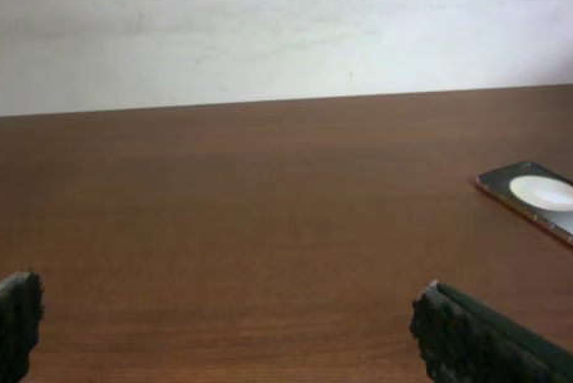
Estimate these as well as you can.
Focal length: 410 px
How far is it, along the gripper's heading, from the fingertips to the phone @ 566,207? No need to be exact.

about 22 centimeters

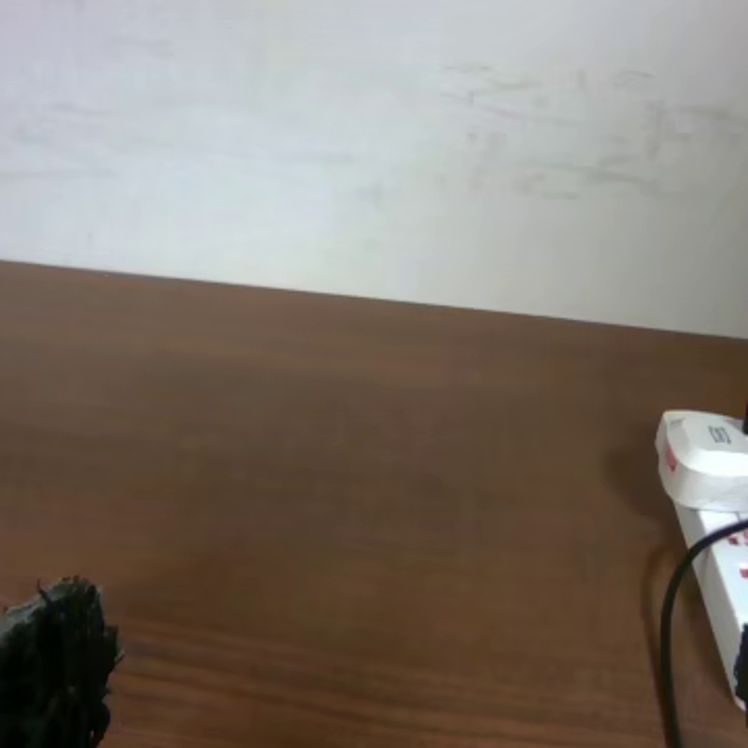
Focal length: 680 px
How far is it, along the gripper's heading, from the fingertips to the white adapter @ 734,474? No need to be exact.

about 22 centimeters

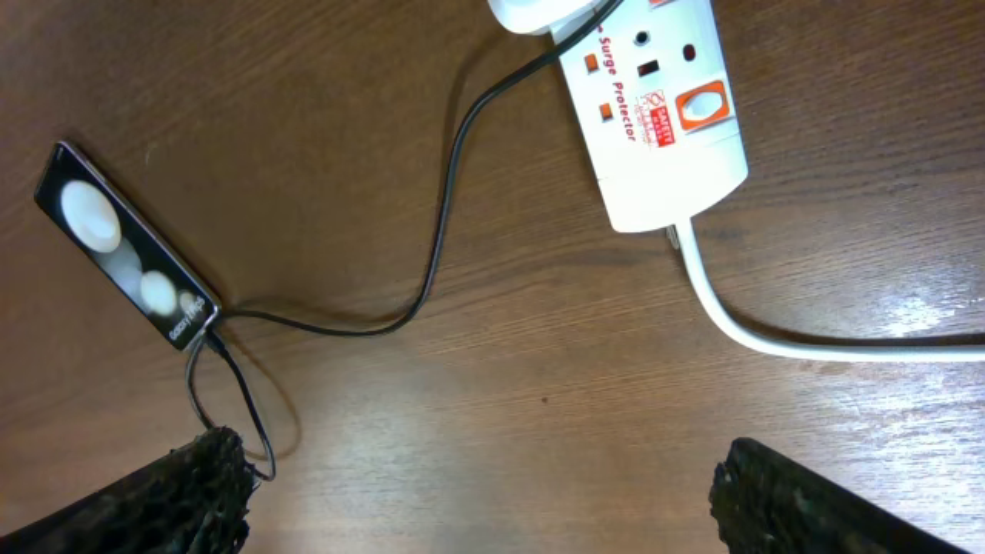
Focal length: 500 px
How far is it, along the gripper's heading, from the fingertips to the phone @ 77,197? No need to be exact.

about 29 centimeters

